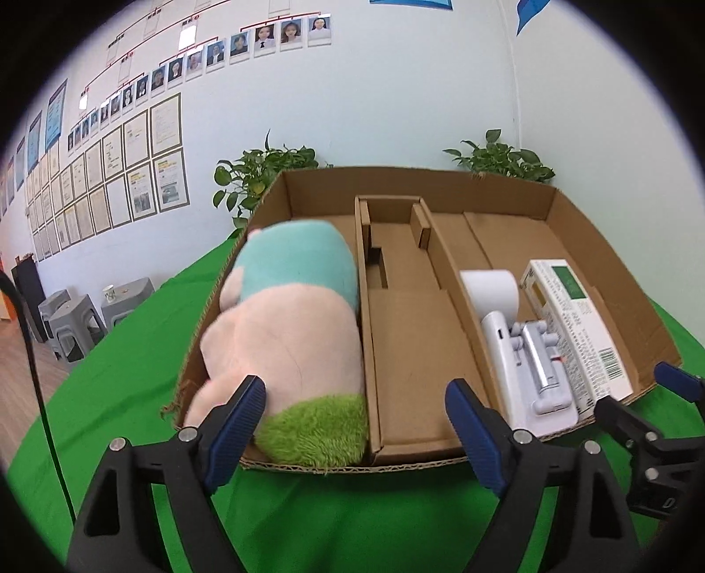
Checking: how far is the point at (127,367) from my camera right now? (in centimeters)
About 26.1 centimeters.
Is it the case that the point at (439,138) lies farther from the camera than the point at (369,446)? (Y/N)
Y.
please estimate depth for the point at (286,176)
(in centimeters)
About 35.0 centimeters.
Work out how far the point at (286,176) is from the point at (369,446). (in centimeters)
About 35.7 centimeters.
Give me the direct distance from the point at (573,314) to the point at (324,100). (in centimeters)
About 120.6 centimeters.
Which of the point at (573,314) and the point at (324,100) is at the front, depth-wise?
The point at (573,314).
